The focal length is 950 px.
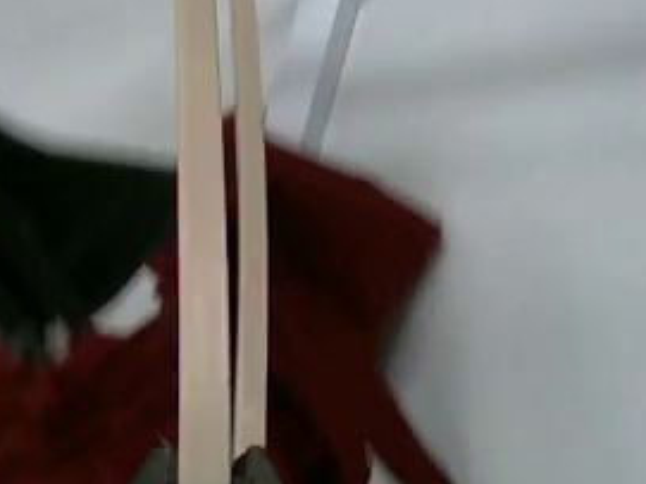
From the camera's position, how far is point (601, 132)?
0.448m

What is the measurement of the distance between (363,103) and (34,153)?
0.267m

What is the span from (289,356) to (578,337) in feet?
0.417

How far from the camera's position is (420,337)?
452mm

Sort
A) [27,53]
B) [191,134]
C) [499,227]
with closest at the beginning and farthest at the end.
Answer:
[191,134] → [499,227] → [27,53]

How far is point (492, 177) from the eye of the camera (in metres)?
0.470

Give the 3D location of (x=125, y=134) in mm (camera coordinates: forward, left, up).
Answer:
(656, 138, 74)

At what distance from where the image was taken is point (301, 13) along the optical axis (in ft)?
1.862

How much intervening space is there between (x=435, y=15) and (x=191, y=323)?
0.443 meters

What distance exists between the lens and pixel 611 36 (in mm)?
470

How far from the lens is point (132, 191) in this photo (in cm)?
33.2

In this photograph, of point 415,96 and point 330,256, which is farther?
point 415,96

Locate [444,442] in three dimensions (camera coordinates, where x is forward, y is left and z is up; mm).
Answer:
(420, -54, -90)

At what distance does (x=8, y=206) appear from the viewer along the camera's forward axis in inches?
11.62

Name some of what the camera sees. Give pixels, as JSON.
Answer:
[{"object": "pale wooden hanger", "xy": [201, 96]}]

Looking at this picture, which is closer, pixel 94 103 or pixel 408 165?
pixel 408 165

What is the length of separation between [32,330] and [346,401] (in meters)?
0.170

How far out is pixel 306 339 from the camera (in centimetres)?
44.1
